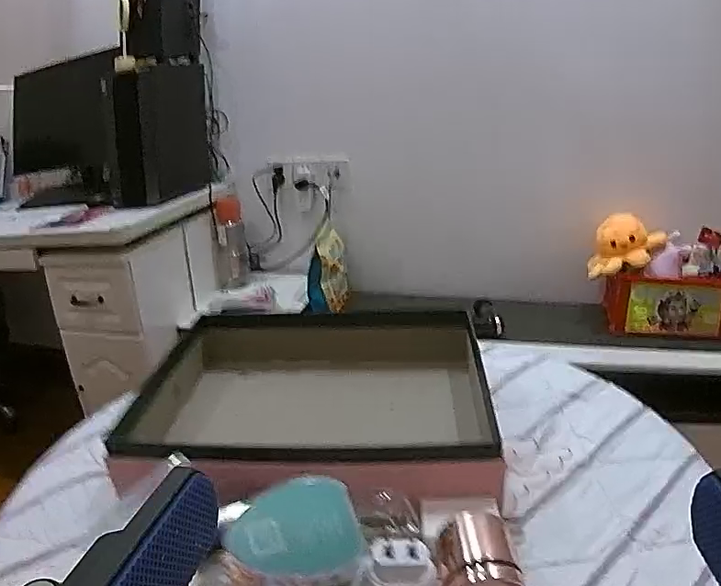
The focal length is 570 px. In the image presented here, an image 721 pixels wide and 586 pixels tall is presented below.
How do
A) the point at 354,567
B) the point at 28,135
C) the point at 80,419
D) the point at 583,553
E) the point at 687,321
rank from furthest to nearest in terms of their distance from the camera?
1. the point at 80,419
2. the point at 28,135
3. the point at 687,321
4. the point at 583,553
5. the point at 354,567

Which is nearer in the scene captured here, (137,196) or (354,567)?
(354,567)

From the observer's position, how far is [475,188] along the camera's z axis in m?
1.489

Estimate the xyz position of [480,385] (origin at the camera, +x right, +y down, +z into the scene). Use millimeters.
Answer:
(91, 71, 423)

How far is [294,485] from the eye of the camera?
281mm

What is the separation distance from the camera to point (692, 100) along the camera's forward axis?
1246 mm

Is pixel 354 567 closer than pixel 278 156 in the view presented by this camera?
Yes

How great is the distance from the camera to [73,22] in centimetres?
164.7

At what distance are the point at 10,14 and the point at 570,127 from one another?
2082 millimetres

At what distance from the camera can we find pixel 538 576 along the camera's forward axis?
0.968 feet

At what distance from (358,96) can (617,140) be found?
707mm

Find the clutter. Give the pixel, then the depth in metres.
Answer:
(371,557), 0.272 metres

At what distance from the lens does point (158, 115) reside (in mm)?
1350

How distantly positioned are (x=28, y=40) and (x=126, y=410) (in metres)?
2.005

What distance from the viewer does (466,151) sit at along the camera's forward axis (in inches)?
57.62

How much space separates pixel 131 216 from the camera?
130.6cm

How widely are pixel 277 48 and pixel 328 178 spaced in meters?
0.411

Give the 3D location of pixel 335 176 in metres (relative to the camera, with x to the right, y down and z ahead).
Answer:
(-0.074, -0.326, 1.580)
